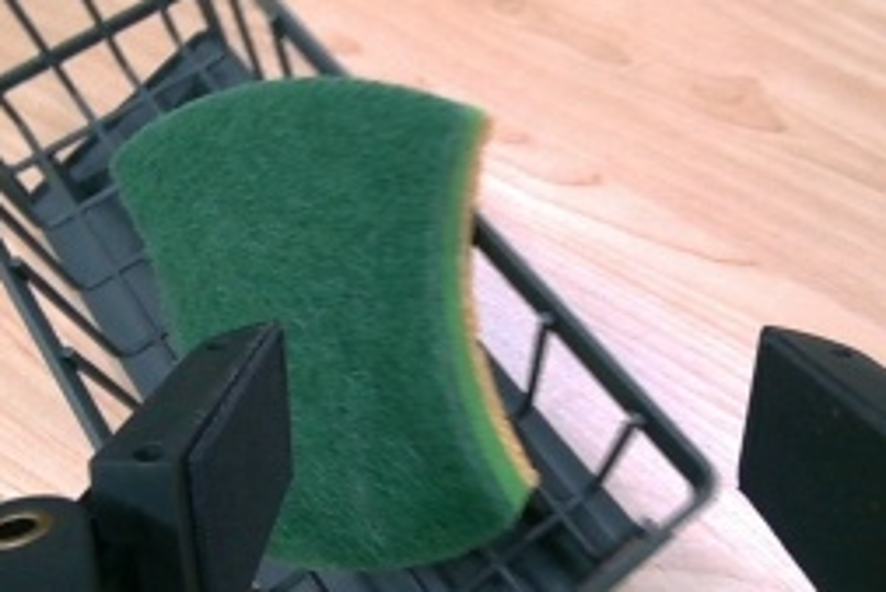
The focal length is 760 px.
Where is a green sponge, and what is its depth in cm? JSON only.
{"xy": [299, 183], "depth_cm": 14.5}
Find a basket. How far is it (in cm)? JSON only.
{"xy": [15, 75], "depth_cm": 23.9}
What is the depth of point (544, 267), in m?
0.274
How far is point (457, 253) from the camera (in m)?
0.146
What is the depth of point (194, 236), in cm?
15.4
